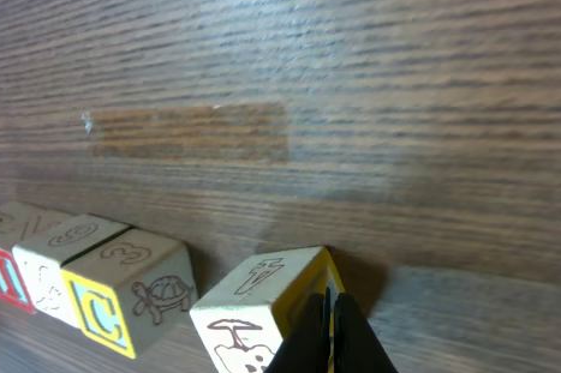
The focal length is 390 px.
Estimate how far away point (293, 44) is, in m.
0.096
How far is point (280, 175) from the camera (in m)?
0.112
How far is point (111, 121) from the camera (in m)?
0.138
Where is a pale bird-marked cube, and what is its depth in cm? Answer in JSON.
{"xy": [245, 312], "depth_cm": 9.2}
